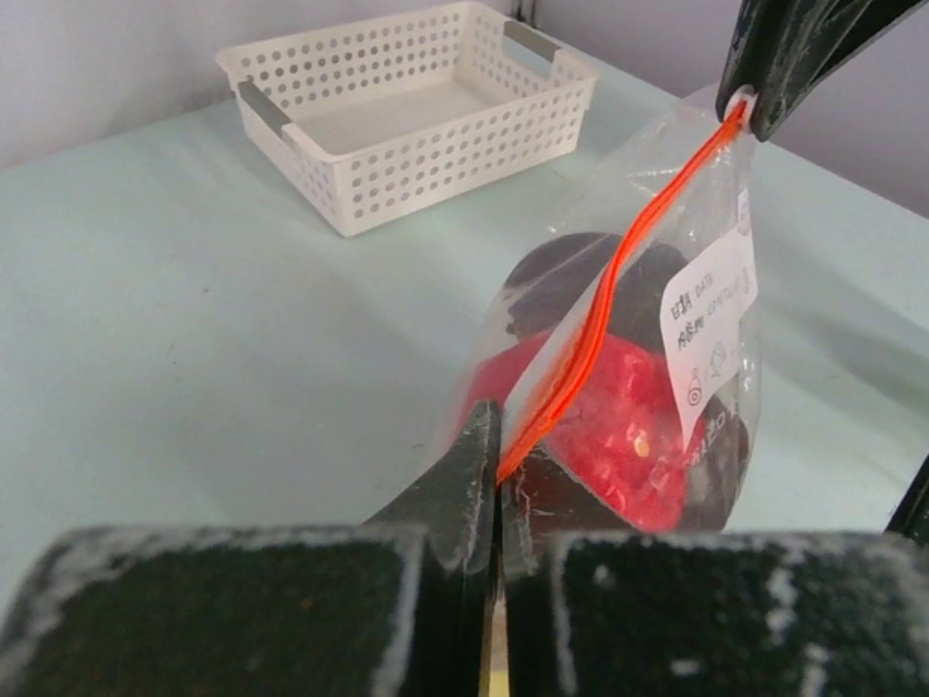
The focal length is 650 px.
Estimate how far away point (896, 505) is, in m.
0.416
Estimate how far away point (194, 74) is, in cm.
64.3
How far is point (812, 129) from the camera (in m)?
0.758
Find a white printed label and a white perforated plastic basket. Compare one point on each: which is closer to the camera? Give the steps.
White printed label: pixel (709, 292), depth ≈ 22.1 cm
White perforated plastic basket: pixel (395, 111), depth ≈ 68.1 cm
Comparison: 22.1 < 68.1
Closer to the camera: white printed label
